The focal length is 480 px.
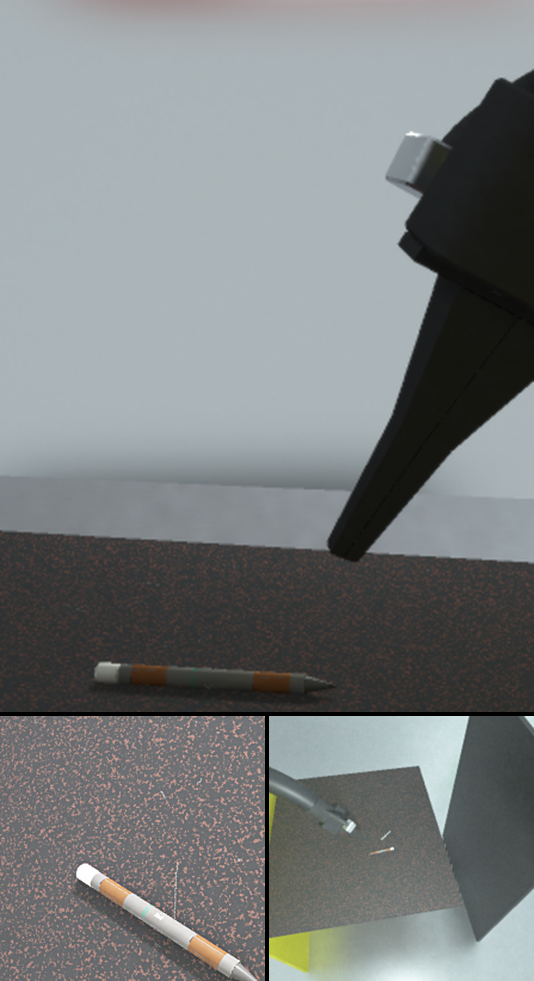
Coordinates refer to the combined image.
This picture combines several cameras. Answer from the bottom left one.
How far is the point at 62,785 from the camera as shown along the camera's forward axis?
0.28 meters

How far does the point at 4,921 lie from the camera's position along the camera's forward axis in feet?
0.90

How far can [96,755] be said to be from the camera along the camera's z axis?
0.917 ft

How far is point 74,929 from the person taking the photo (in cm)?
25.2

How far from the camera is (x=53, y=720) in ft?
0.99

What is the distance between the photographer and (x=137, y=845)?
9.88 inches
